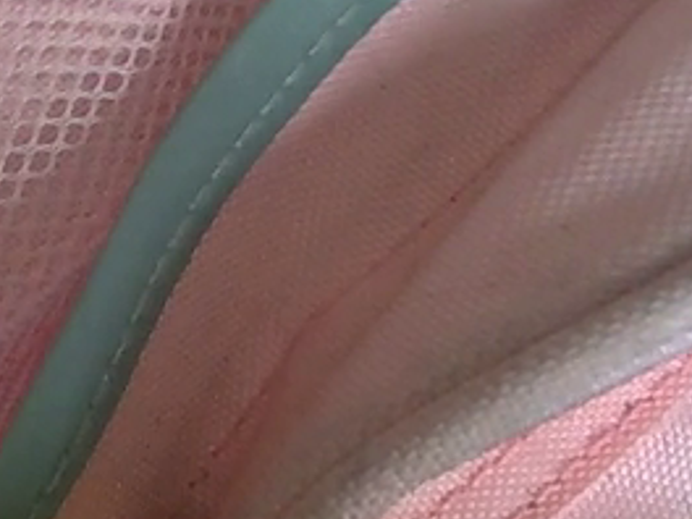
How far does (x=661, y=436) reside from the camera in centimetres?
11.6

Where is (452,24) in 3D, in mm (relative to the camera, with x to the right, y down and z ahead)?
(10, -23, 106)

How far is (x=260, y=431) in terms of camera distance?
0.312 feet

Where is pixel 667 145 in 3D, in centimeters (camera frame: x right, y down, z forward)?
(2.9, -1.0, 10.0)

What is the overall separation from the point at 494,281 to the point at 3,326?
0.144 feet

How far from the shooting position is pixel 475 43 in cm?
10.7

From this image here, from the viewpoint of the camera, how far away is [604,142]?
10.0 cm

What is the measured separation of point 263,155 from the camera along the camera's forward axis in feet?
0.33

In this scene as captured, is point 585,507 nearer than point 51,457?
No

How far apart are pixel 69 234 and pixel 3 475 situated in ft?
0.07

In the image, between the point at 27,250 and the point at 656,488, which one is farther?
the point at 656,488

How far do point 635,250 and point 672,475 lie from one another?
3.1 cm

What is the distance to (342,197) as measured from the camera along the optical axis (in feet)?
0.33

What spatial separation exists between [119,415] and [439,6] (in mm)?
51

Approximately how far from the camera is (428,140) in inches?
4.10

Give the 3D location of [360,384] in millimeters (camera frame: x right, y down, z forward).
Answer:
(1, 10, 90)

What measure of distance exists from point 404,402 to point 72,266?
3.3cm

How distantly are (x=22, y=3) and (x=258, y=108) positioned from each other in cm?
2.4

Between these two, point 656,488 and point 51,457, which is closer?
point 51,457

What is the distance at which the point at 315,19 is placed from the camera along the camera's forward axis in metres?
0.10

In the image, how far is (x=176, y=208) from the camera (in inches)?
3.75
